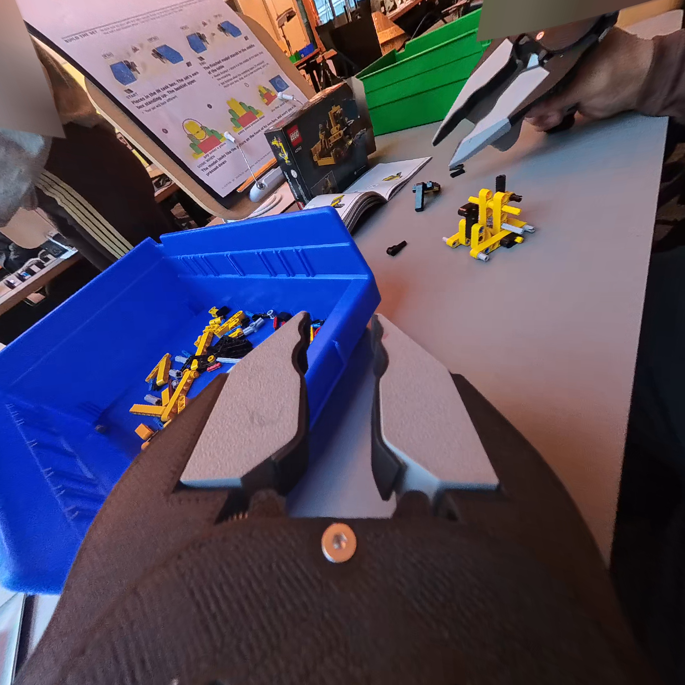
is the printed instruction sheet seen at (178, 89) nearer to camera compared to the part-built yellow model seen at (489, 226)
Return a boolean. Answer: false
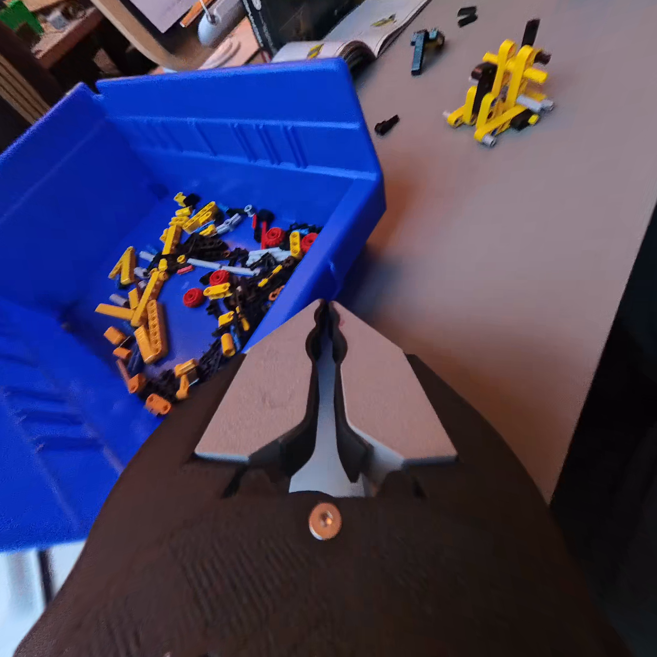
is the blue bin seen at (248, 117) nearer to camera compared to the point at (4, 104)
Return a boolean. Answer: true
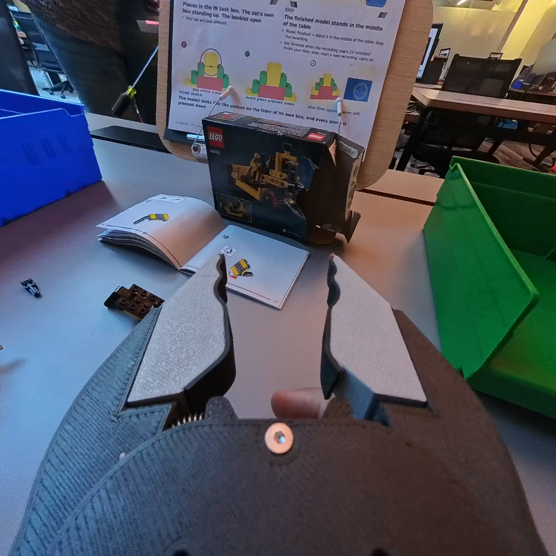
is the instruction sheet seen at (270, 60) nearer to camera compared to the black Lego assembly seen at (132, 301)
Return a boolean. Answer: false
